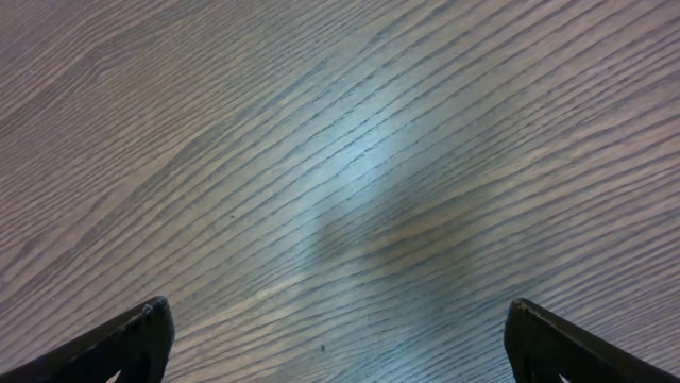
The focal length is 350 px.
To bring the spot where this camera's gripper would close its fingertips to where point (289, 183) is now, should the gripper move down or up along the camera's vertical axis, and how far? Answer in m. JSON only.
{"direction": "up", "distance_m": 0.039}

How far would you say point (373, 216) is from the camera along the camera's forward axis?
23.1cm

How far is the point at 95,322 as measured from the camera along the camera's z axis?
264mm

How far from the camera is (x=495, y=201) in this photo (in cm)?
22.0

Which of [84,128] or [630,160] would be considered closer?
[630,160]

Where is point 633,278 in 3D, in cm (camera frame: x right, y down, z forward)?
(18.2, 5.4, 20.9)

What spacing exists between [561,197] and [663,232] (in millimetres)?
61

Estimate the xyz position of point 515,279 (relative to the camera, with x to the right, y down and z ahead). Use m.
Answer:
(0.114, 0.057, 0.219)

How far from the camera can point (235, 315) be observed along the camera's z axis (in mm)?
247

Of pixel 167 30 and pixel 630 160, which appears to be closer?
pixel 630 160

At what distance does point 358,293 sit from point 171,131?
17.7 cm

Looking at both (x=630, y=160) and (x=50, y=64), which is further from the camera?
(x=50, y=64)

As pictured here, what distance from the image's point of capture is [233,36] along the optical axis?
0.242 meters

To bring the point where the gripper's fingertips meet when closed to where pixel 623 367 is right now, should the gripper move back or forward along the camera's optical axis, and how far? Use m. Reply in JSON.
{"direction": "back", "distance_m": 0.036}

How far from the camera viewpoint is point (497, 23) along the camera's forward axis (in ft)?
0.711

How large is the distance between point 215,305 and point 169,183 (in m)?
0.095

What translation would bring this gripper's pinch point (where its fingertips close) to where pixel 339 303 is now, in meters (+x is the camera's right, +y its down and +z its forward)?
(0.002, 0.043, 0.141)

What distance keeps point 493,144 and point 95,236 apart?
0.970 feet

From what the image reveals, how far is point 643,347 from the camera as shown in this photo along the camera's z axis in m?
0.209

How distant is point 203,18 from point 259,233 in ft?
0.522

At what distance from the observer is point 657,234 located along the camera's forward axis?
0.207m

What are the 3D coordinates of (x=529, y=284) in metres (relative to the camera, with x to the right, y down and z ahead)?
(0.123, 0.060, 0.218)

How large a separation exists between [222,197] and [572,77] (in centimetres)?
24.2

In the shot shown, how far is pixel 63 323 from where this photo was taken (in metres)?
0.268

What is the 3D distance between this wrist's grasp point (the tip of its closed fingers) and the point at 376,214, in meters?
0.140
